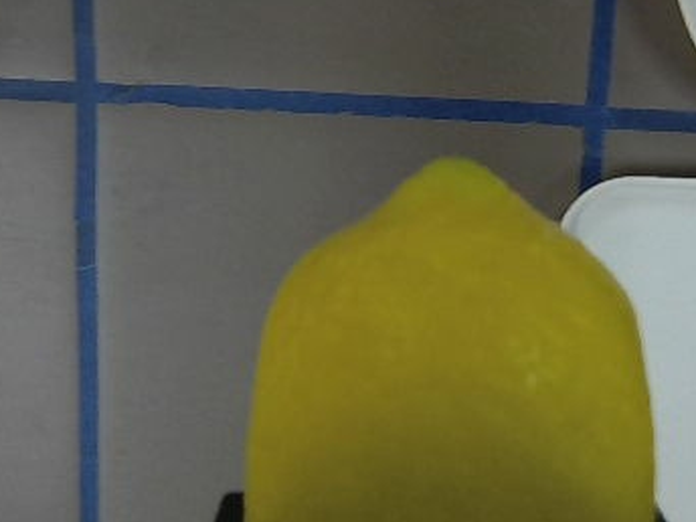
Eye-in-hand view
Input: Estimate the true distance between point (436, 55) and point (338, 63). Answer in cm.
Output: roughly 4.5 centimetres
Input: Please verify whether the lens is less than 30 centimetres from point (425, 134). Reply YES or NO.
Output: NO
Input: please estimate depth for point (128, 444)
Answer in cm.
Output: roughly 48.2 centimetres
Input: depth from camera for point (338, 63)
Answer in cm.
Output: roughly 43.0 centimetres
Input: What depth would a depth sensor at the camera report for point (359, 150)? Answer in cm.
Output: roughly 43.9 centimetres
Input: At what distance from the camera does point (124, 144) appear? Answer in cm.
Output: roughly 44.6 centimetres
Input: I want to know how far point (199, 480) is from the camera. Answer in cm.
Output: roughly 48.4 centimetres
